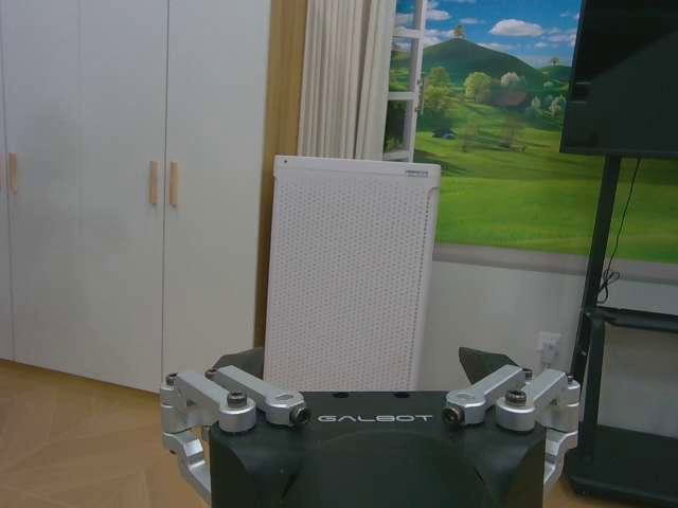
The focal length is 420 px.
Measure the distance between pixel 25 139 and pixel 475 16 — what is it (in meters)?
1.897

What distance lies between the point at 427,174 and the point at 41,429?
1642mm

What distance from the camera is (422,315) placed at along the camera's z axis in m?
1.372

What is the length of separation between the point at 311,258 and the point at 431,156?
0.742 m

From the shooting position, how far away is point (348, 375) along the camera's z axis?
4.768 ft

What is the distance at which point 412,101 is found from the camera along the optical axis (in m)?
1.778

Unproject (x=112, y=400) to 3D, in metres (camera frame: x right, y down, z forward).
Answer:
(-0.944, 0.592, 1.736)

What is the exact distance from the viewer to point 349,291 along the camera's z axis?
1413 millimetres

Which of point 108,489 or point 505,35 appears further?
point 505,35

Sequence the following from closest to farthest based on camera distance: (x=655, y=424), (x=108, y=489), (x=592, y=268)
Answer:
(x=108, y=489) → (x=592, y=268) → (x=655, y=424)

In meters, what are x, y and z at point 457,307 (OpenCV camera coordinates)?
(0.521, 0.214, 1.842)

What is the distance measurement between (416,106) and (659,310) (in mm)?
1279

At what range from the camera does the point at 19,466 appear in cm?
133.8

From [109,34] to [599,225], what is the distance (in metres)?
1.949

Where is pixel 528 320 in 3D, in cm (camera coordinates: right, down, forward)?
(80.6, 26.1, 177.1)

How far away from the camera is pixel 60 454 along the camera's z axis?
1403 millimetres

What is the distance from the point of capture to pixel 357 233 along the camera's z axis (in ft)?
4.527

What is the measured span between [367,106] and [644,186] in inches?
44.23

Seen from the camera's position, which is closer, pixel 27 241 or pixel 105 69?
pixel 105 69

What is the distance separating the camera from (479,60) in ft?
5.558

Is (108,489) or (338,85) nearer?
(108,489)

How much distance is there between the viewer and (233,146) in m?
1.479

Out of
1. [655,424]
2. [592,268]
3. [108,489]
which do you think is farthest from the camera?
[655,424]
